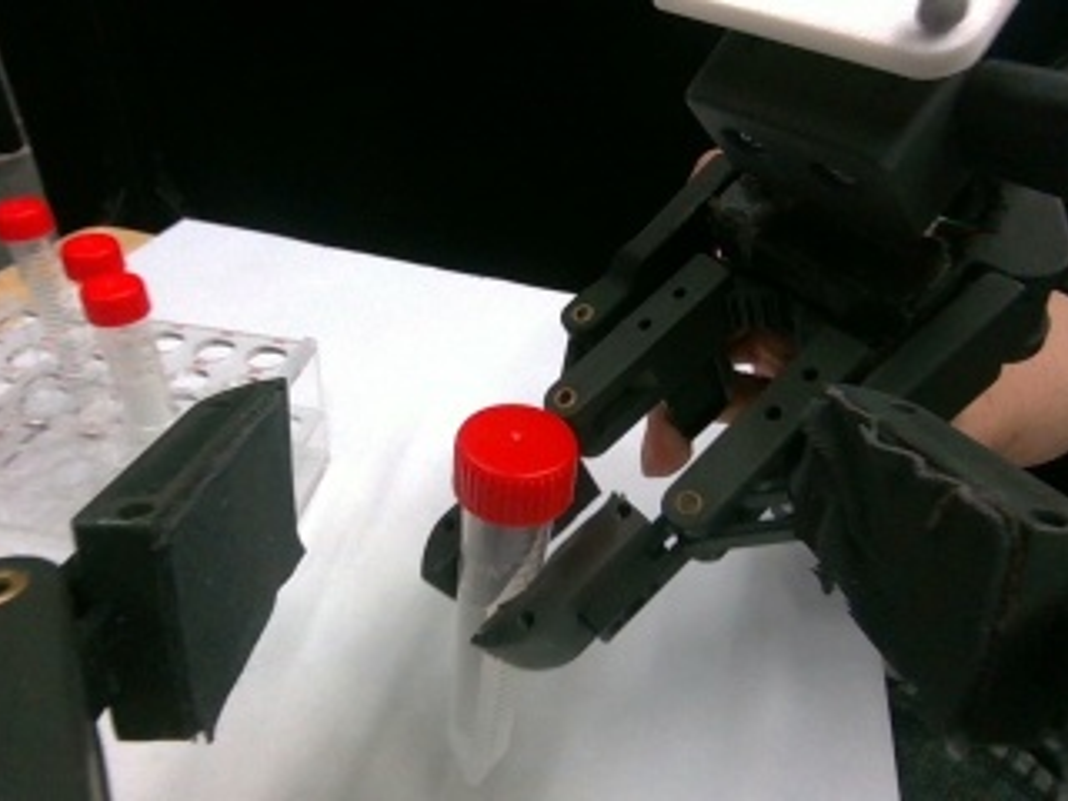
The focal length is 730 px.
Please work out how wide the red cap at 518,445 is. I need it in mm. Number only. 20
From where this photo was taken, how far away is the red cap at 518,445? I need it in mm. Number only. 124
